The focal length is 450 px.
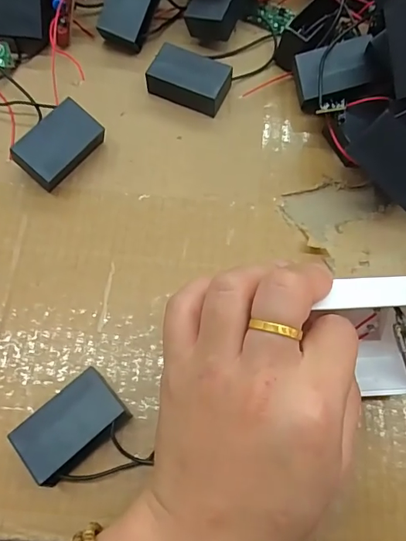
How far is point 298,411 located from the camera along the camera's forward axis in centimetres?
15.1

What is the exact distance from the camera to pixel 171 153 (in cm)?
27.9

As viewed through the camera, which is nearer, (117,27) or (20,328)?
(20,328)

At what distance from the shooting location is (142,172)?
0.896 feet

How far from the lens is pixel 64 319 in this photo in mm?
238

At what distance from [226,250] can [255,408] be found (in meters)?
0.118

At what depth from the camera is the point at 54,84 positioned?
29.0 centimetres

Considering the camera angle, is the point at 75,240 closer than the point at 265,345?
No

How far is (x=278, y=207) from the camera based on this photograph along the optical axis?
26.6 centimetres

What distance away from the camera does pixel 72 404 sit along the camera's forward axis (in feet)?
0.678

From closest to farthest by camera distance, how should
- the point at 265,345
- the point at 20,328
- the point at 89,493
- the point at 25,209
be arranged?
the point at 265,345, the point at 89,493, the point at 20,328, the point at 25,209

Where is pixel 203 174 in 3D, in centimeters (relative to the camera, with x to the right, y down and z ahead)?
(0.0, -5.8, 27.4)

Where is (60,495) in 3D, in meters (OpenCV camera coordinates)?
(-0.066, 0.105, 0.208)

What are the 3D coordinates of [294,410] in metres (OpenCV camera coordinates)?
(0.031, 0.047, 0.151)

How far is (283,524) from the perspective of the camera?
0.157 meters

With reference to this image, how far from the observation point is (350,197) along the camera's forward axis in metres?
0.271

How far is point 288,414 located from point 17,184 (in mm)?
207

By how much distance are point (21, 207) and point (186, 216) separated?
9.6cm

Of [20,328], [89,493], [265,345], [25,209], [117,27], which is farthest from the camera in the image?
[117,27]

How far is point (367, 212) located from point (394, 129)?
0.052 meters

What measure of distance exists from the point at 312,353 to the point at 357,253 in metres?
0.110

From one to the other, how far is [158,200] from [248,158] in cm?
6.2
